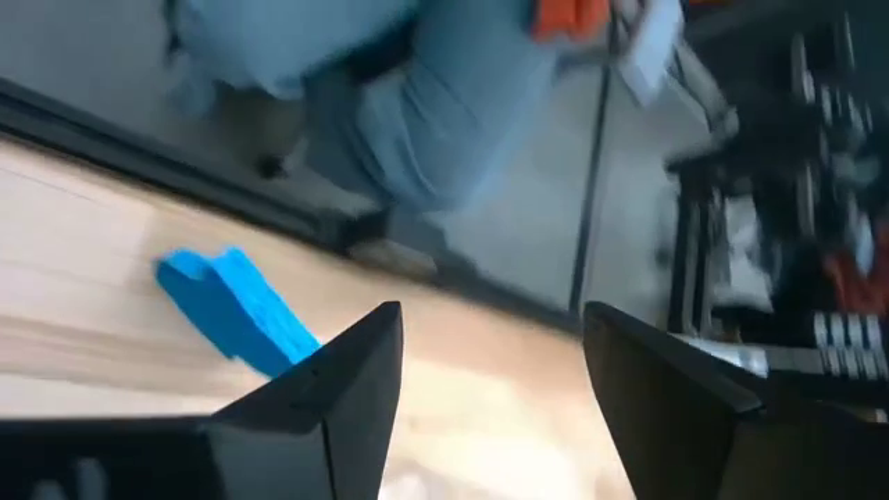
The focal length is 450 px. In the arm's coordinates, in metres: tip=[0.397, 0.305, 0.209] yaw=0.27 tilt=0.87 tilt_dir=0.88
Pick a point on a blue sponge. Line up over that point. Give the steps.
Blue sponge: pixel (220, 292)
Spot straight below the gripper: (303, 312)
Offset right in the image ≈ -0.026 m
Offset up in the image ≈ 0.007 m
Image right, in the arm's axes = (cos(yaw), sin(yaw)) = (cos(0.27), sin(0.27)) = (0.964, 0.267)
Image up, in the arm's axes = (-sin(yaw), cos(yaw)) = (-0.267, 0.964)
Move = offset right · image right + offset up · image up = -0.026 · (0.964, 0.267) + 0.007 · (-0.267, 0.964) = (-0.027, 0.000) m
New position = tip + move = (0.397, 0.305) + (-0.027, 0.000) = (0.370, 0.305) m
Distance to move = √((-0.027)² + 0.000²) = 0.027 m
Lined up before the move (within 0.02 m)? 0.027 ≥ 0.02, so no
